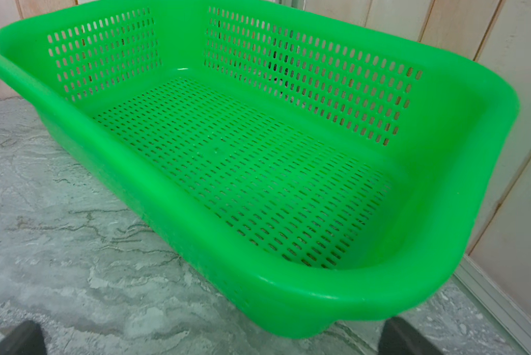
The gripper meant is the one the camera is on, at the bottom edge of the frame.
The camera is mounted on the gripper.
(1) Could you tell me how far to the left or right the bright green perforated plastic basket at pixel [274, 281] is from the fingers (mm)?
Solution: From here, 20 mm to the right.
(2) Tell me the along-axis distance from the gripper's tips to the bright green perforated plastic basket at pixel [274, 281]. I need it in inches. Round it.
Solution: About 1 in.
